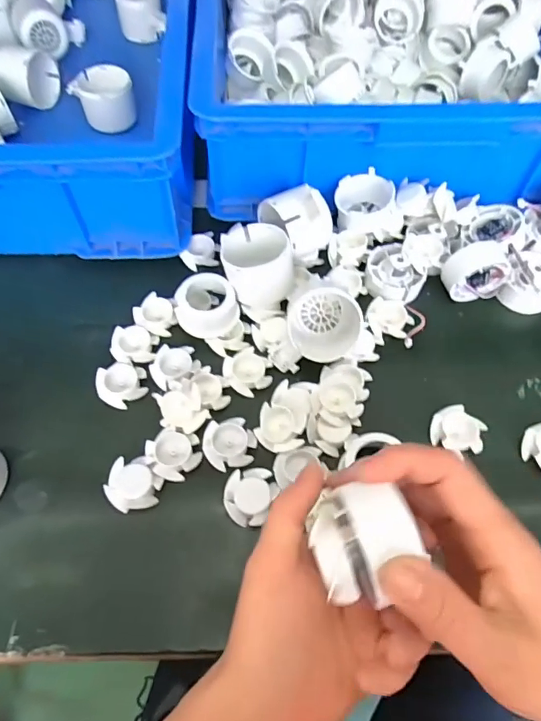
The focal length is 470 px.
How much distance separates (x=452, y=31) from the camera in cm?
54.7

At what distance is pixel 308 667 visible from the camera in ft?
0.684

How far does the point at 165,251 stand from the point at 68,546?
0.898 feet

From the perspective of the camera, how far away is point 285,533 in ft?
0.714

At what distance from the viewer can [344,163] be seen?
1.444ft

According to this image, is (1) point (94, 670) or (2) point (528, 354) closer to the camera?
(2) point (528, 354)

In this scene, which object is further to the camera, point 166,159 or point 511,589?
point 166,159

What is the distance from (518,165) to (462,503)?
1.247 feet

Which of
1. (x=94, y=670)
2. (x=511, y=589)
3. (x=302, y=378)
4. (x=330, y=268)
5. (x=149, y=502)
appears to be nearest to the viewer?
(x=511, y=589)

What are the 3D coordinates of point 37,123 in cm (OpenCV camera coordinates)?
(-27.7, -28.2, 56.1)

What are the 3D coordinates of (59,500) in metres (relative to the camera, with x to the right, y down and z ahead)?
(-0.163, 0.108, 0.359)

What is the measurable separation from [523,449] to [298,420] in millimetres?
180

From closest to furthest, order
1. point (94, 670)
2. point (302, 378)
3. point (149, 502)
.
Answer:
point (149, 502) → point (302, 378) → point (94, 670)

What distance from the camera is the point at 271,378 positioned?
404mm

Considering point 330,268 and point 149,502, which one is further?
point 330,268

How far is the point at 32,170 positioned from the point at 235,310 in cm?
19.2

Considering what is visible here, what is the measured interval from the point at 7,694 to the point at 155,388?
2.750 ft

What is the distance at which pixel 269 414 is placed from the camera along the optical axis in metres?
0.374

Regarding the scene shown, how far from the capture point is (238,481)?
0.345 metres

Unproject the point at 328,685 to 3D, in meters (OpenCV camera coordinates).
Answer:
(0.026, 0.149, 0.212)

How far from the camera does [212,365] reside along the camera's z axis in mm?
401

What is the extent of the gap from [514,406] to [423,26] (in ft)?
1.485

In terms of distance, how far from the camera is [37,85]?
548mm
